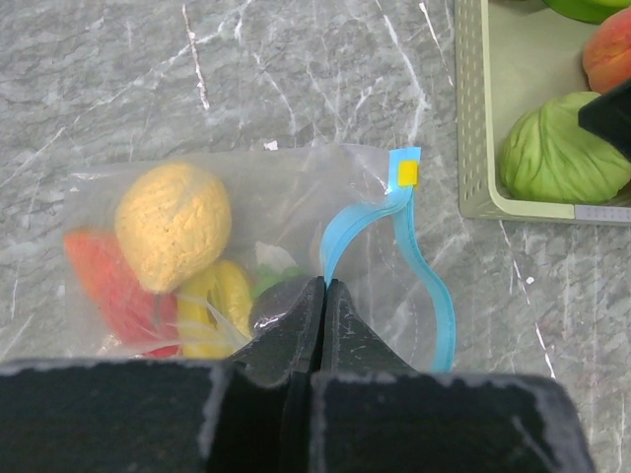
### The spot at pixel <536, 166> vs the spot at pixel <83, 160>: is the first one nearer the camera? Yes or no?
yes

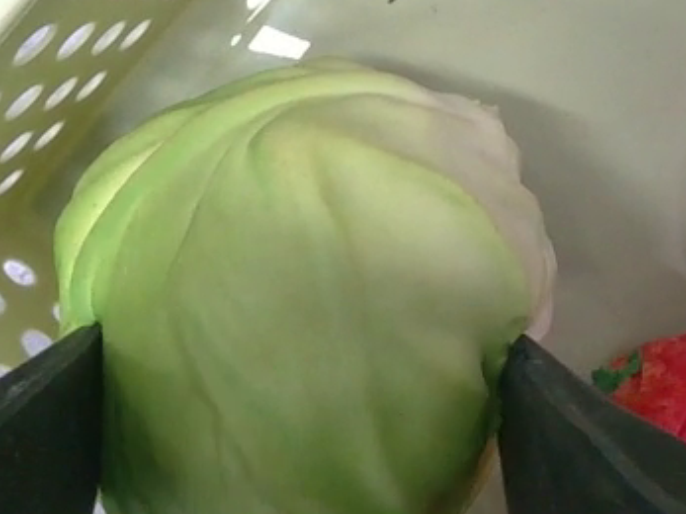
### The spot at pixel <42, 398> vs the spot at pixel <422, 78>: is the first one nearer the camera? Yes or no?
yes

